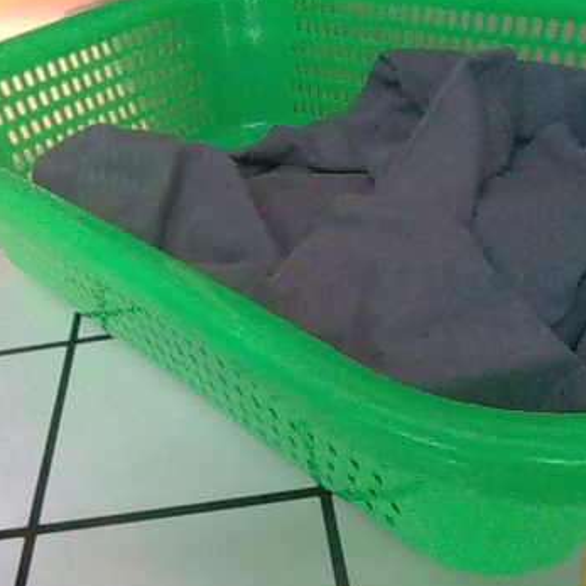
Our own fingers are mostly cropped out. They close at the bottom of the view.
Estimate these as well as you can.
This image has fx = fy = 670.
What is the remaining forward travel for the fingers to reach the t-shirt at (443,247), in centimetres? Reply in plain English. The approach-axis offset between the TCP and the t-shirt at (443,247) is 15 centimetres.
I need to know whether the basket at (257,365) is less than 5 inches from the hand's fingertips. yes
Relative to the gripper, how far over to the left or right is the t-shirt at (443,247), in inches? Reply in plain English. I need to move sideways to line up with the t-shirt at (443,247), and the move is 3 inches right.
